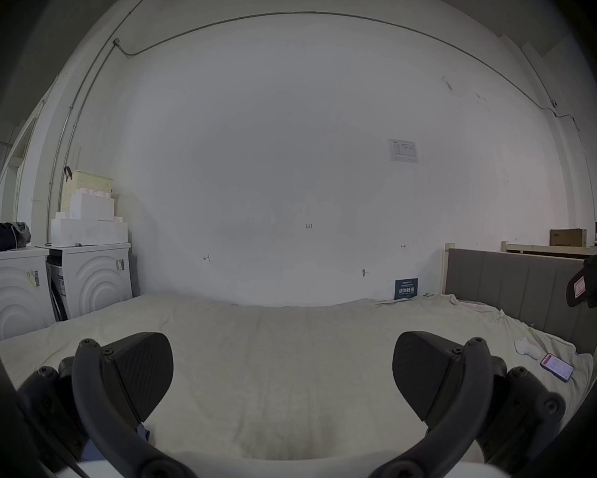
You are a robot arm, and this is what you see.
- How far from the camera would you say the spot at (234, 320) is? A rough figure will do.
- 34 inches from the camera.
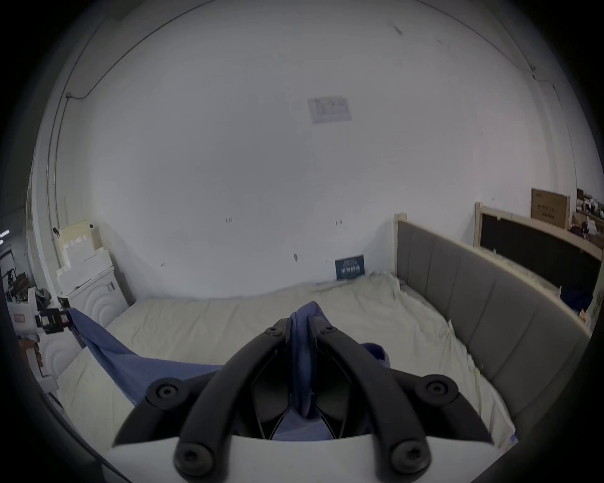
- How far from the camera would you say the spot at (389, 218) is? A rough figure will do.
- 38 inches from the camera.
